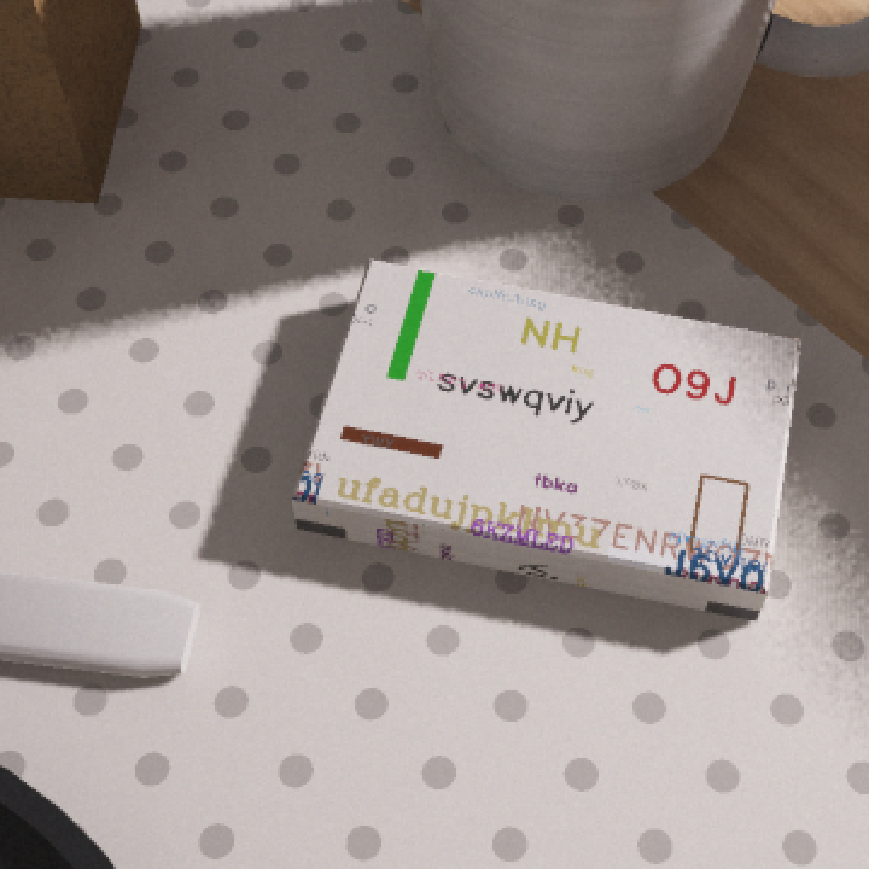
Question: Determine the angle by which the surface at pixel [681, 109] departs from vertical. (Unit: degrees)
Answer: ~5°

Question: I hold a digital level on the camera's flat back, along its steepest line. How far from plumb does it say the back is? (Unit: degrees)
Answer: ~59°

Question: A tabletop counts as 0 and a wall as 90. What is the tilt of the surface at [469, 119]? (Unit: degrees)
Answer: ~83°

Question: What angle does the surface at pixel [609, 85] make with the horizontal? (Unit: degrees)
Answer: ~86°

